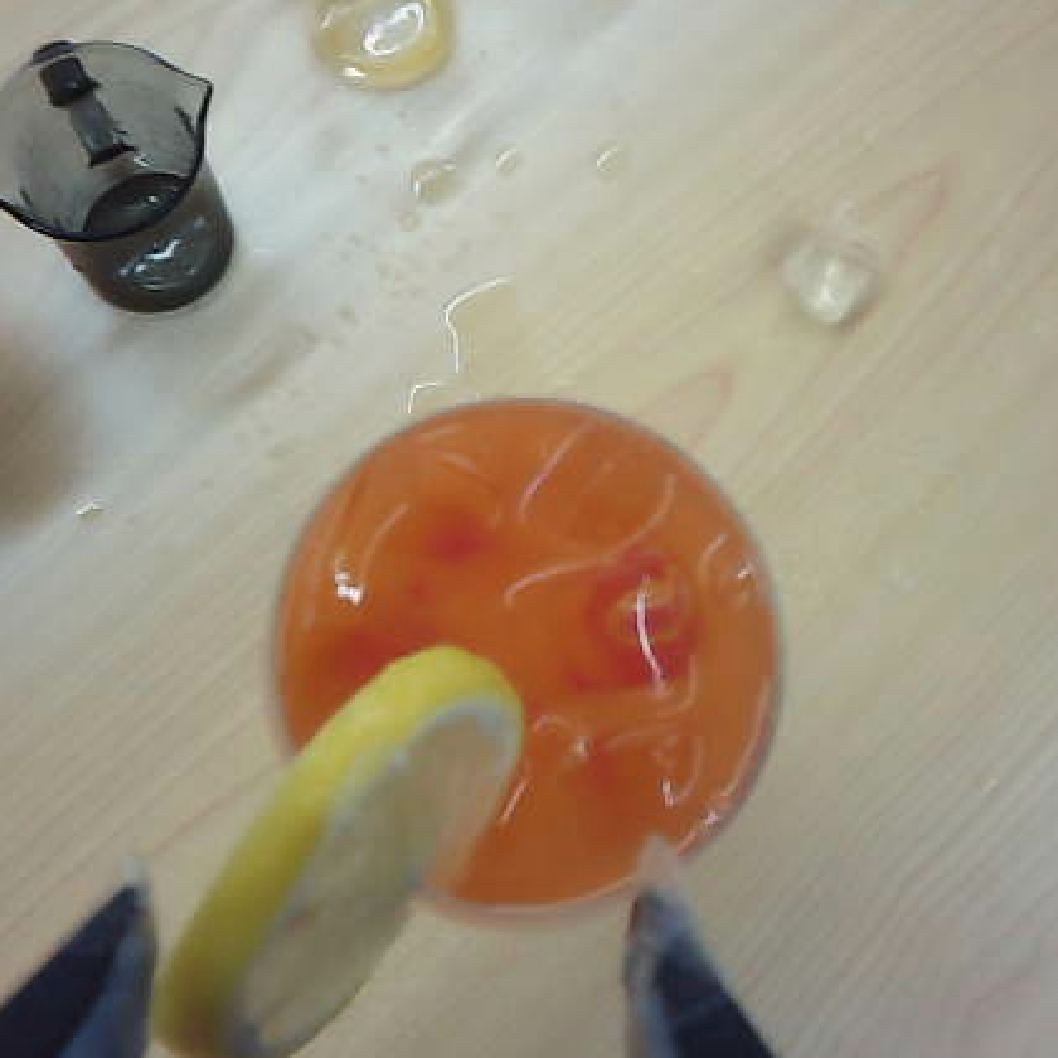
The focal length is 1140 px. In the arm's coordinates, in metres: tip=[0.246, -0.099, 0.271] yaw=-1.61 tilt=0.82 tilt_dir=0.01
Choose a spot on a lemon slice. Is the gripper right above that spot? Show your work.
Lemon slice: at (384, 802)
Spot straight below the gripper: (434, 909)
Offset right in the picture ≈ -0.003 m
Offset up in the picture ≈ 0.011 m
Picture right, in the arm's axes = (cos(yaw), sin(yaw)) = (cos(-1.61), sin(-1.61)) = (-0.039, -0.999)
Picture up, in the arm's axes = (-sin(yaw), cos(yaw)) = (0.999, -0.039)
Move = offset right × picture right + offset up × picture up = -0.003 × (-0.039, -0.999) + 0.011 × (0.999, -0.039) = (0.011, 0.003) m
New position = tip + move = (0.246, -0.099) + (0.011, 0.003) = (0.257, -0.096) m
Length of the move = √(0.011² + 0.003²) = 0.011 m
Lined up (within 0.02 m)? 0.011 < 0.02, so yes
